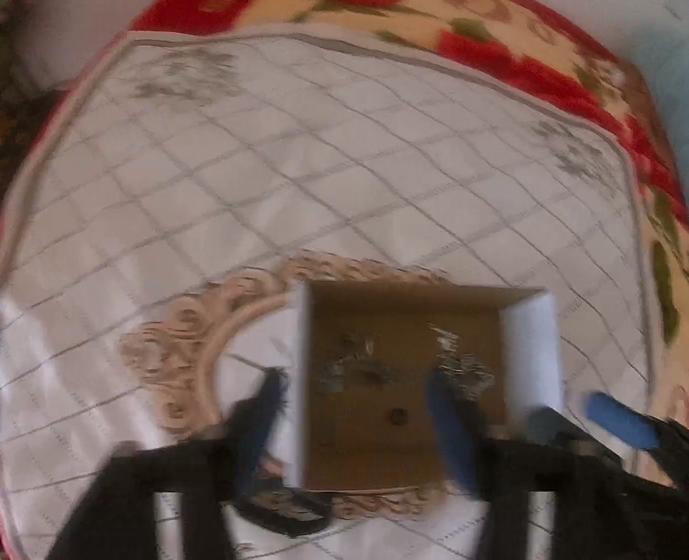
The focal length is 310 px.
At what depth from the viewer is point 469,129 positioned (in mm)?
306

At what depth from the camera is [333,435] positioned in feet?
0.680

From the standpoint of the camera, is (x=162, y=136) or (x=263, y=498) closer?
(x=263, y=498)

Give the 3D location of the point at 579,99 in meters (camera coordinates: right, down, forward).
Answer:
(0.440, -0.350, 0.374)

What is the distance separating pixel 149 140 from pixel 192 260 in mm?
156

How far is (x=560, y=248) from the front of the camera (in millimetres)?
273

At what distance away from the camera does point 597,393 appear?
0.756ft

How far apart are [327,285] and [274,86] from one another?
0.857 ft

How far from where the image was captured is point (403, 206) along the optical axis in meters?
0.269

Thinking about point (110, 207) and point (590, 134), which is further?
point (590, 134)

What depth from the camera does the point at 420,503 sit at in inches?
7.58

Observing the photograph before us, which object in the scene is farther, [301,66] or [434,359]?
[301,66]

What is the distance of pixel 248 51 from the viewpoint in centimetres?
30.1

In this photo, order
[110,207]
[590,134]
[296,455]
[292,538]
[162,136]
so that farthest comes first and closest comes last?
[590,134], [162,136], [110,207], [292,538], [296,455]

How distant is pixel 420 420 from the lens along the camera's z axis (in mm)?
216

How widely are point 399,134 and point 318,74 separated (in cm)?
12.9

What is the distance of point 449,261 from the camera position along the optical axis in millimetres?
259

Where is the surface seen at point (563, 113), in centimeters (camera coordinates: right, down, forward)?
(36.3, -28.6, 35.9)

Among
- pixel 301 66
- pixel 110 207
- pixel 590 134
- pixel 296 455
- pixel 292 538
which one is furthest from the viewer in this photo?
pixel 590 134

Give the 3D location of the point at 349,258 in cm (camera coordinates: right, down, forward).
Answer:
(0.4, -1.8, 25.1)

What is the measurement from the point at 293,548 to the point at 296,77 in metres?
0.472

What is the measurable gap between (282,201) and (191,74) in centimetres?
22.8

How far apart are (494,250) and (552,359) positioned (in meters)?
0.125
